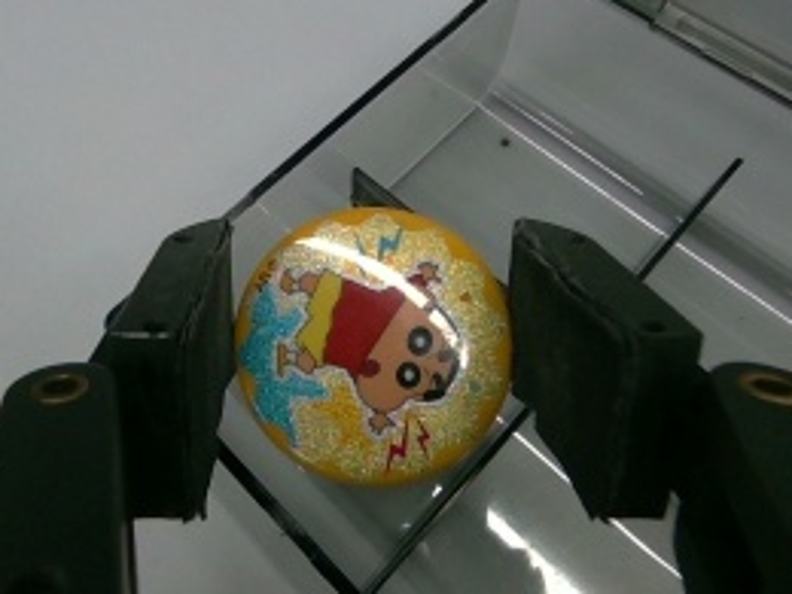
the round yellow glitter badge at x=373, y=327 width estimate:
3.8 cm
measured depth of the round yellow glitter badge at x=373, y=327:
9.1 cm
